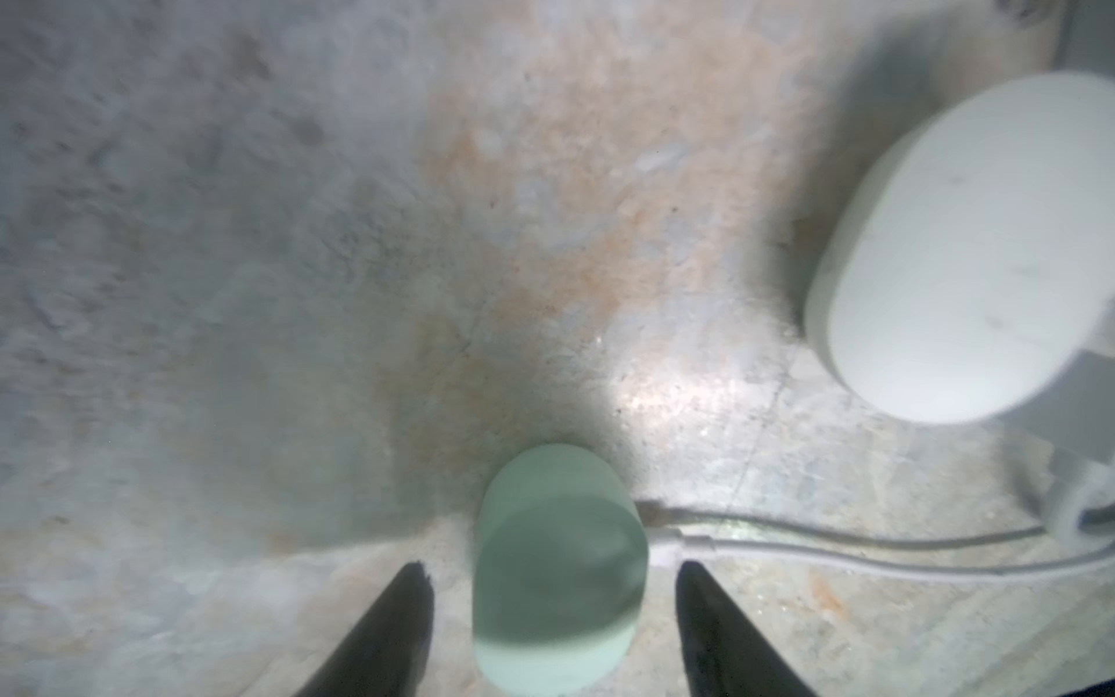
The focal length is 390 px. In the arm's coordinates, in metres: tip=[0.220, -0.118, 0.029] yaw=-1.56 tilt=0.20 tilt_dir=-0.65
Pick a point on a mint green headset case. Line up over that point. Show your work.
Mint green headset case: pixel (556, 512)
Spot straight below the gripper: (550, 576)
Error right in the picture ≈ 0.000 m
Error up in the picture ≈ 0.022 m
Picture right, in the arm's axes = (cos(yaw), sin(yaw)) = (cos(-1.56), sin(-1.56)) = (0.011, -1.000)
Picture up, in the arm's axes = (-sin(yaw), cos(yaw)) = (1.000, 0.011)
Move = error right × picture right + error up × picture up = 0.000 × (0.011, -1.000) + 0.022 × (1.000, 0.011) = (0.022, 0.000) m
Goal = tip + move = (0.220, -0.118) + (0.022, 0.000) = (0.242, -0.118) m
Length of the move = √(0.022² + 0.000²) = 0.022 m
Lined up to begin with (within 0.02 m)? 0.022 ≥ 0.02, so no
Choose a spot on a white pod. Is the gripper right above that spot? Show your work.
White pod: pixel (965, 254)
Spot straight below the gripper: (550, 576)
Error right in the picture ≈ 0.070 m
Error up in the picture ≈ 0.072 m
Picture right, in the arm's axes = (cos(yaw), sin(yaw)) = (cos(-1.56), sin(-1.56)) = (0.011, -1.000)
Picture up, in the arm's axes = (-sin(yaw), cos(yaw)) = (1.000, 0.011)
Move = error right × picture right + error up × picture up = 0.070 × (0.011, -1.000) + 0.072 × (1.000, 0.011) = (0.073, -0.069) m
Goal = tip + move = (0.220, -0.118) + (0.073, -0.069) = (0.293, -0.187) m
Length of the move = √(0.073² + (-0.069)²) = 0.100 m
Lined up (within 0.02 m)? 0.100 ≥ 0.02, so no
